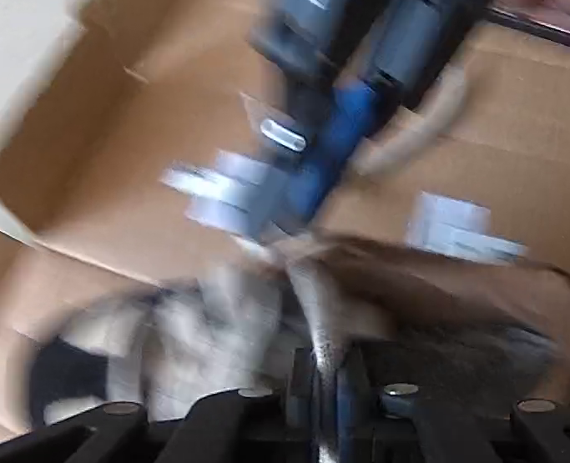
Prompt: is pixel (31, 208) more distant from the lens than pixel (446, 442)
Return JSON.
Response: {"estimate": true}

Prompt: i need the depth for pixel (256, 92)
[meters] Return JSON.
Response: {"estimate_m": 0.366}

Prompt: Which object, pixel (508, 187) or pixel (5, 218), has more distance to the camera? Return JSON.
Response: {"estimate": "pixel (5, 218)"}

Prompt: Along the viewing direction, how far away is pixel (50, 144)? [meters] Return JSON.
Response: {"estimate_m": 0.336}

